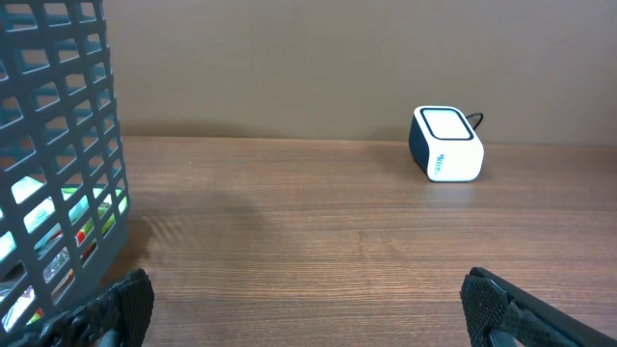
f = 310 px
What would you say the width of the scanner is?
The scanner: about 114 millimetres.
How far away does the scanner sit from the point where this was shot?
It's about 478 millimetres away.
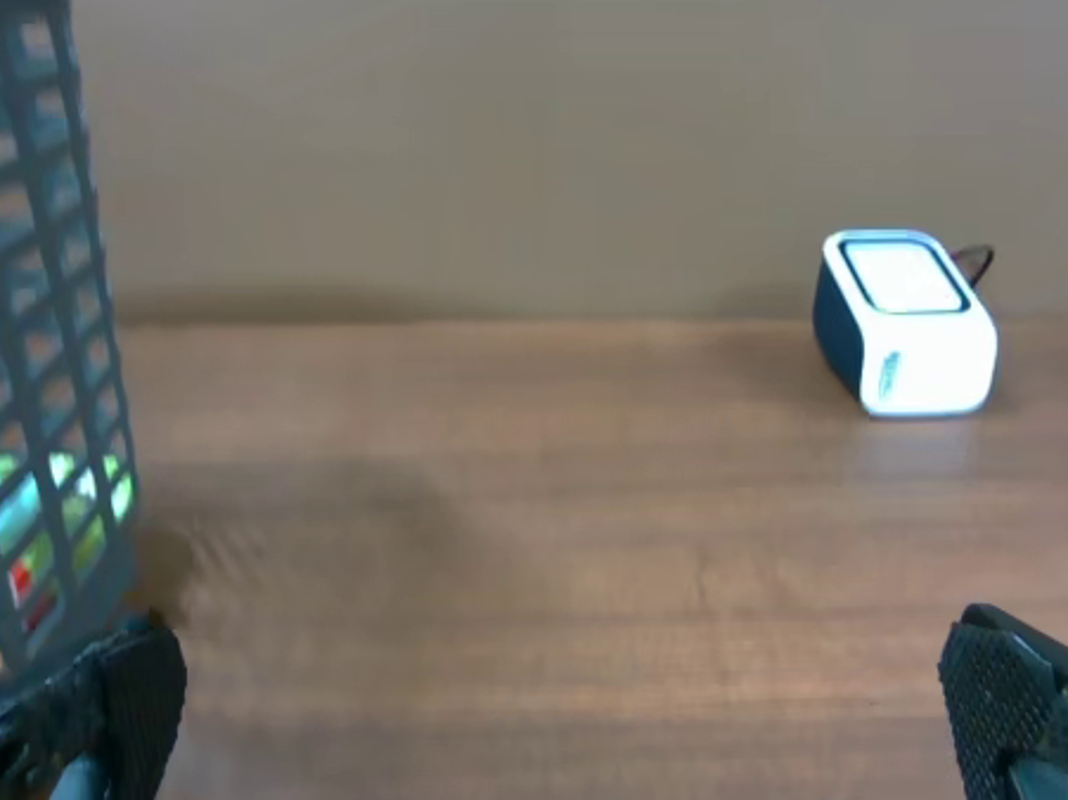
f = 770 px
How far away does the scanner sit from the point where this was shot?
It's about 484 millimetres away.
